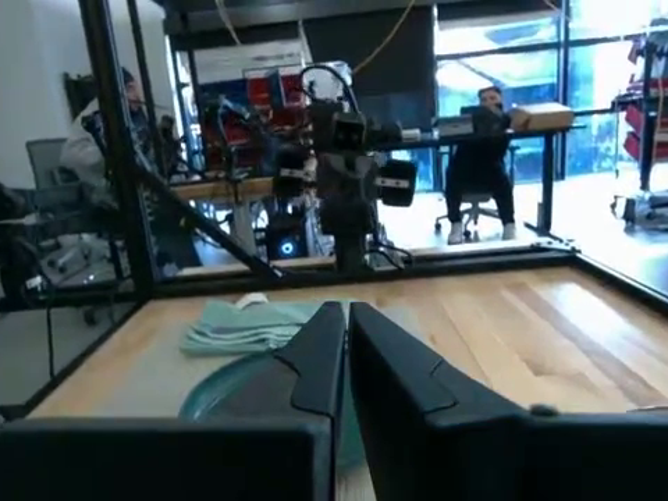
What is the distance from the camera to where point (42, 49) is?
3.840 metres

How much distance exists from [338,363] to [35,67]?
489.4 cm

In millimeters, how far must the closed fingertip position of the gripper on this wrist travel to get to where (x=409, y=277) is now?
662

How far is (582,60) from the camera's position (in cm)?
411.7

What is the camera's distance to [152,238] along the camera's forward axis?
782 mm

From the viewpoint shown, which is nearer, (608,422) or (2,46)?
(608,422)

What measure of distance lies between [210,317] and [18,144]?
4.374 metres

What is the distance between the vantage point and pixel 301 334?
85 millimetres

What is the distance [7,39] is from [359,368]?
16.413 ft

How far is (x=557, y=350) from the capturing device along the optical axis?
0.498 metres

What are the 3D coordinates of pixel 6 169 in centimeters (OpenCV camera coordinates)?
(-296.7, -73.7, 393.7)

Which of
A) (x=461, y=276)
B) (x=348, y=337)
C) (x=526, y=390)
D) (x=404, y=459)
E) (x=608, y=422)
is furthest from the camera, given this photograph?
(x=461, y=276)

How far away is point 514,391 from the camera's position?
43.2 centimetres

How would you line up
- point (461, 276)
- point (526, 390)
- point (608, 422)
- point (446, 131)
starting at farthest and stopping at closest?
point (446, 131) > point (461, 276) > point (526, 390) > point (608, 422)

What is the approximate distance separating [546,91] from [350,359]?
4.772 metres

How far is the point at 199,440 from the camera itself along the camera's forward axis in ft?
0.115

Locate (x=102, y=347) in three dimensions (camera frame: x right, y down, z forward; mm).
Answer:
(-320, 134, 609)

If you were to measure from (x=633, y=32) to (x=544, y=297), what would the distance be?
441.6cm

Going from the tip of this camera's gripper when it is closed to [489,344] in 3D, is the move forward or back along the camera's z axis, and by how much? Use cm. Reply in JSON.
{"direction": "forward", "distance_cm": 41.4}

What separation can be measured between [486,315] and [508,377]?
14.7 cm

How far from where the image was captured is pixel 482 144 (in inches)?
135.23

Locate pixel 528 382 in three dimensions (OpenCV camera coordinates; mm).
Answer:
(188, 128, 445)

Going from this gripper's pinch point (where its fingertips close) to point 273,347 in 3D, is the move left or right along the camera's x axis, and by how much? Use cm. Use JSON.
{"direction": "left", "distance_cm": 7.8}

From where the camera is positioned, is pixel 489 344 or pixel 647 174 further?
pixel 647 174

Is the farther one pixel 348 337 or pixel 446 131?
pixel 446 131

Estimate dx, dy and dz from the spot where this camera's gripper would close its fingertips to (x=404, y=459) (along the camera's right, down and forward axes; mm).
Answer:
(4, 11, -45)

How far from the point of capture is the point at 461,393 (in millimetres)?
66
